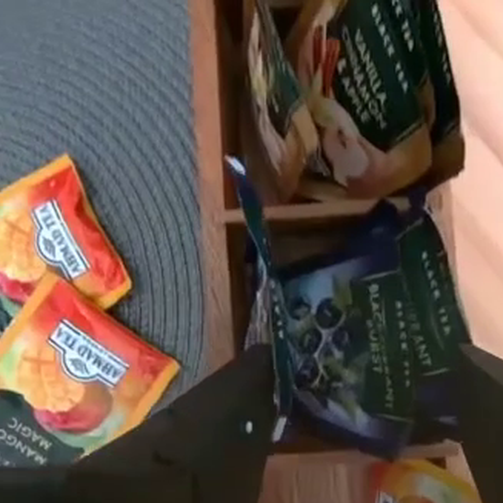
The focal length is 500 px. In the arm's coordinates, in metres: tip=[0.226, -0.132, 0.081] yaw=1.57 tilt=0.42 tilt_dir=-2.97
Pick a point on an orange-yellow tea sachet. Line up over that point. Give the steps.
Orange-yellow tea sachet: pixel (31, 233)
Where the gripper would land: (364, 353)
Gap right in the image ≈ -0.132 m
Gap up in the image ≈ 0.042 m
Image right, in the arm's axes = (cos(yaw), sin(yaw)) = (cos(1.57), sin(1.57)) = (0.001, 1.000)
Image up, in the arm's axes = (-sin(yaw), cos(yaw)) = (-1.000, 0.001)
Move = gap right * image right + gap up * image up = -0.132 * (0.001, 1.000) + 0.042 * (-1.000, 0.001) = (-0.042, -0.132) m
Goal = tip + move = (0.226, -0.132) + (-0.042, -0.132) = (0.184, -0.264) m
Length of the move = sqrt((-0.042)^2 + (-0.132)^2) = 0.139 m
Lined up before moving (within 0.02 m)? 0.139 >= 0.02, so no
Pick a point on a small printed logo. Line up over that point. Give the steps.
Small printed logo: pixel (93, 363)
Where the gripper would land: (364, 353)
Gap right in the image ≈ -0.105 m
Gap up in the image ≈ -0.010 m
Image right, in the arm's axes = (cos(yaw), sin(yaw)) = (cos(1.57), sin(1.57)) = (0.001, 1.000)
Image up, in the arm's axes = (-sin(yaw), cos(yaw)) = (-1.000, 0.001)
Move = gap right * image right + gap up * image up = -0.105 * (0.001, 1.000) + (-0.010) * (-1.000, 0.001) = (0.010, -0.105) m
Goal = tip + move = (0.226, -0.132) + (0.010, -0.105) = (0.236, -0.237) m
Length of the move = sqrt(0.010^2 + (-0.105)^2) = 0.105 m
Lined up before moving (within 0.02 m)? 0.105 >= 0.02, so no
